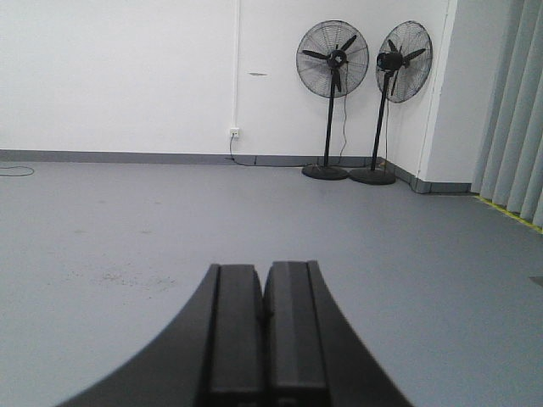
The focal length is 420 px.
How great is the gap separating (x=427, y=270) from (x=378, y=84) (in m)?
1.794

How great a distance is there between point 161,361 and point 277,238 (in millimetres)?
2206

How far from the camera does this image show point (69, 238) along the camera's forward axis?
2155 mm

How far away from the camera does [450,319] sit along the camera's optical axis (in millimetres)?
1684

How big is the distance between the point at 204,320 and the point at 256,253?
203.0cm

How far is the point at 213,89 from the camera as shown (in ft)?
10.863

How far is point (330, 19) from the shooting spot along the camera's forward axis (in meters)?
3.233

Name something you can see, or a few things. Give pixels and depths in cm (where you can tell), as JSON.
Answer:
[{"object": "floor", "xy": [127, 212], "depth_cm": 250.5}, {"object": "thin black cord", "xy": [266, 165]}]

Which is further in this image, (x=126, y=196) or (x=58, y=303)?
(x=126, y=196)

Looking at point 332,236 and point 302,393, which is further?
point 332,236

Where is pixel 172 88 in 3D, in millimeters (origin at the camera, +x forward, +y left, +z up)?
(3276, 695, 752)

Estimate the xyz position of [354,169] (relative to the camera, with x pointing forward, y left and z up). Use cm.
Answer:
(353.5, -78.0, 13.2)

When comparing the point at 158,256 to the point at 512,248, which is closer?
the point at 158,256

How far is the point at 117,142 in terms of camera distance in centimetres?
337.1

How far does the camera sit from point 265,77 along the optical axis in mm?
3324

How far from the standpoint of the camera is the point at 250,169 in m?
3.434

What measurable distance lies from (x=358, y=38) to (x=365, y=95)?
0.451 metres

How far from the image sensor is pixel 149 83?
3245mm
